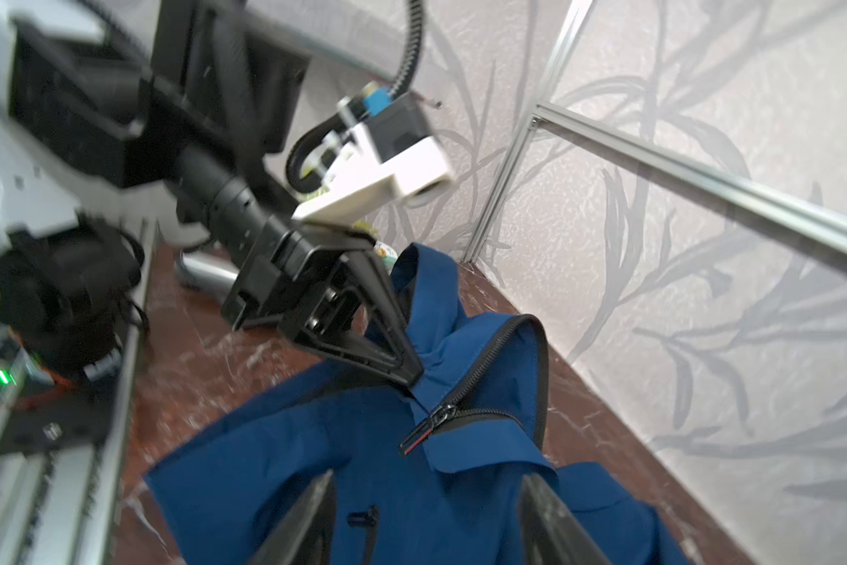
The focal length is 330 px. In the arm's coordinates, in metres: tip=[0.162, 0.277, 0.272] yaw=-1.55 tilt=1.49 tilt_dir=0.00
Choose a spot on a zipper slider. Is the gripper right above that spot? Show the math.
Zipper slider: pixel (443, 412)
Where the gripper would land: below the picture
Offset right in the picture ≈ 0.030 m
Offset up in the picture ≈ 0.075 m
Picture right, in the arm's axes = (cos(yaw), sin(yaw)) = (cos(-1.55), sin(-1.55)) = (0.021, -1.000)
Picture up, in the arm's axes = (-sin(yaw), cos(yaw)) = (1.000, 0.021)
Move = offset right × picture right + offset up × picture up = 0.030 × (0.021, -1.000) + 0.075 × (1.000, 0.021) = (0.076, -0.028) m
Goal = tip + move = (0.162, 0.277) + (0.076, -0.028) = (0.238, 0.249) m
Length of the move = √(0.076² + (-0.028)²) = 0.081 m
Lined up (within 0.02 m)? 0.081 ≥ 0.02, so no
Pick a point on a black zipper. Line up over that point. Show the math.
Black zipper: pixel (358, 519)
Where the gripper would land: below the picture
Offset right in the picture ≈ 0.010 m
Offset up in the picture ≈ 0.093 m
Picture right, in the arm's axes = (cos(yaw), sin(yaw)) = (cos(-1.55), sin(-1.55)) = (0.021, -1.000)
Picture up, in the arm's axes = (-sin(yaw), cos(yaw)) = (1.000, 0.021)
Move = offset right × picture right + offset up × picture up = 0.010 × (0.021, -1.000) + 0.093 × (1.000, 0.021) = (0.093, -0.008) m
Goal = tip + move = (0.162, 0.277) + (0.093, -0.008) = (0.255, 0.269) m
Length of the move = √(0.093² + (-0.008)²) = 0.093 m
Lined up already (within 0.02 m)? 0.093 ≥ 0.02, so no
